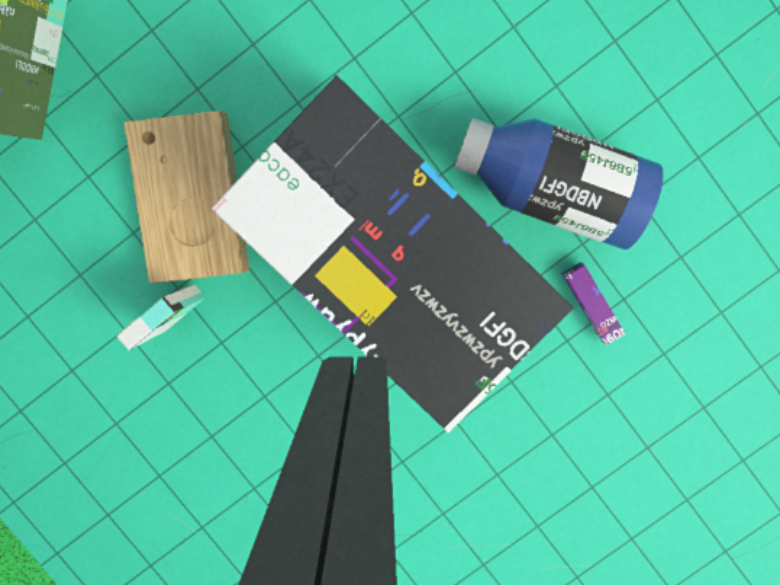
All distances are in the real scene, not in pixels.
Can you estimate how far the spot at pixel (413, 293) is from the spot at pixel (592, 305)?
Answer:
~5.4 inches
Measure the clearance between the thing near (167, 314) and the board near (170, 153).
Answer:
~0.2 inches
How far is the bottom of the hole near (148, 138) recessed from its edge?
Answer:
~0.3 inches
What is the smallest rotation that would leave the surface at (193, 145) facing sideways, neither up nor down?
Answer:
~90 degrees
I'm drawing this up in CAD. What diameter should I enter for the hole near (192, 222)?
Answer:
~1.1 inches
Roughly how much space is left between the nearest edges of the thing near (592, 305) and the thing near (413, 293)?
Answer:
~0.5 inches
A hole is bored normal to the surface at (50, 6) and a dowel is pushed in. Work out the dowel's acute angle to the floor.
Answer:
~0 degrees
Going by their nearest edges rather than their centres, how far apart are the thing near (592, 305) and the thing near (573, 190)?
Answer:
~0.7 inches
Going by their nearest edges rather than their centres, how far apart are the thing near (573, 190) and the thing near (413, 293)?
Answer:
~0.4 inches
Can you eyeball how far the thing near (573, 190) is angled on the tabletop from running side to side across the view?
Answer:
~19 degrees
